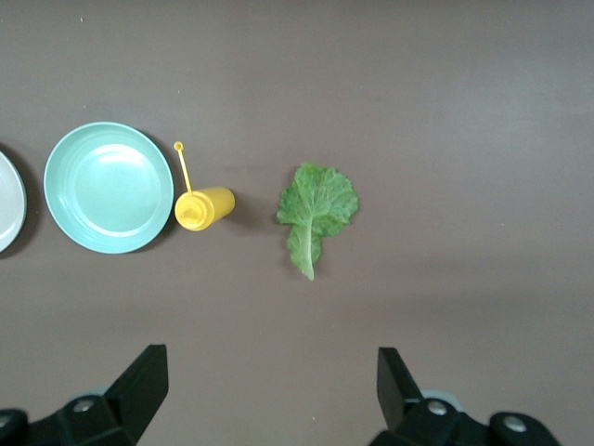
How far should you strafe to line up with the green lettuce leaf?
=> Right by 0.047m
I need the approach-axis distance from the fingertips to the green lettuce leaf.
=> 0.391m
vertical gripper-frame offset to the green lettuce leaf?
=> Up by 0.052m
